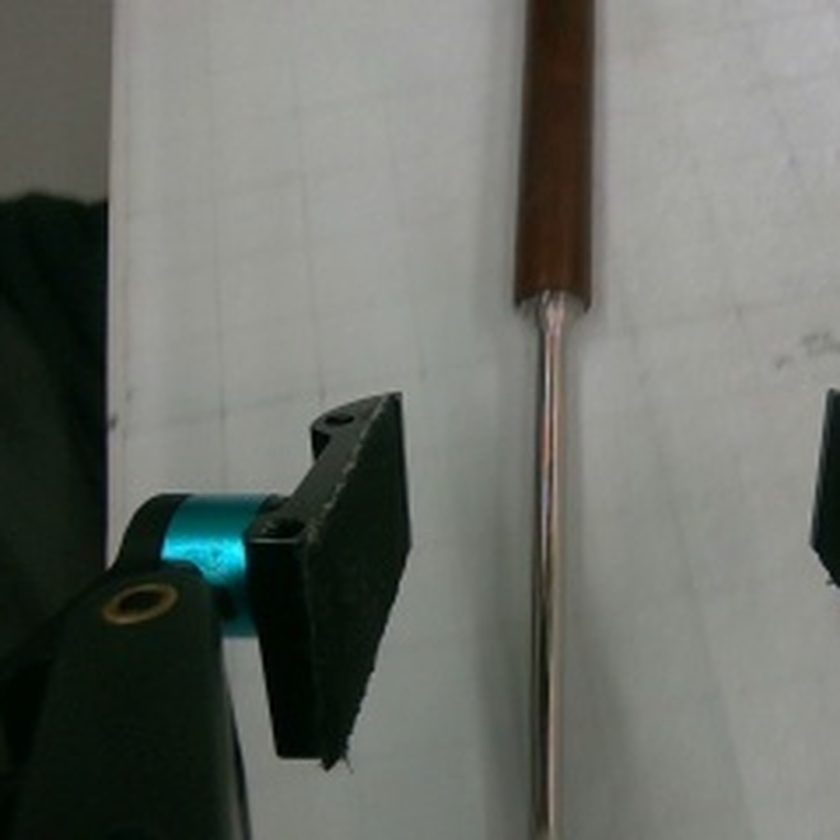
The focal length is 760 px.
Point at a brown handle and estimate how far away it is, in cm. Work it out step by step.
Pixel: (554, 236)
Edges: (524, 151), (591, 152)
Apparent size = √((591 − 524)² + (152 − 151)²) = 67 px
Real size ≈ 1.5 cm
Depth = focal length × real size / apparent size = 760 × 1.5 / 67 = 17.0 cm
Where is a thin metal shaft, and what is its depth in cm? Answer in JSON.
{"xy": [558, 306], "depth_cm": 16.8}
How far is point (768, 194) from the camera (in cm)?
17.9
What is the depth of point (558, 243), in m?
0.17
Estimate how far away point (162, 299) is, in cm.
18.4
